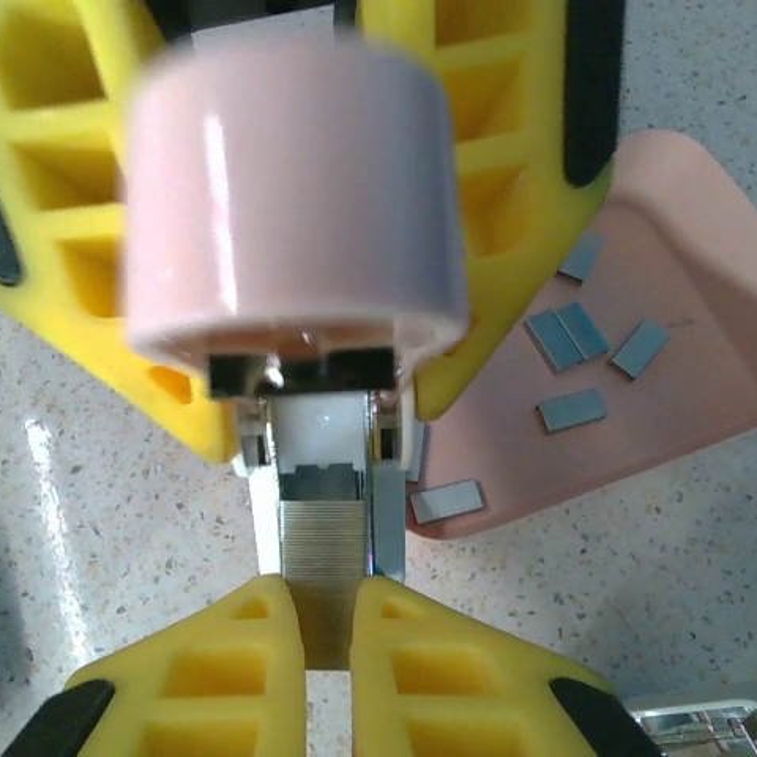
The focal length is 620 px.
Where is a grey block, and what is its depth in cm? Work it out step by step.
Location: (571, 410)
Edge pixels: (542, 418), (605, 401)
Size in the image = √((605 - 542)² + (418 - 401)²) = 65 px
Real size ≈ 2.7 cm
Depth = focal length · real size / size in the image = 620 · 2.7 / 65 = 25.8 cm
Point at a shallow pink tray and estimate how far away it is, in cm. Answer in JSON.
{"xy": [689, 259], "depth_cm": 27.6}
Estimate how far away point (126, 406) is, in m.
0.271
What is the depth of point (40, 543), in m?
0.250
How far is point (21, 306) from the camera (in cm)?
7.4
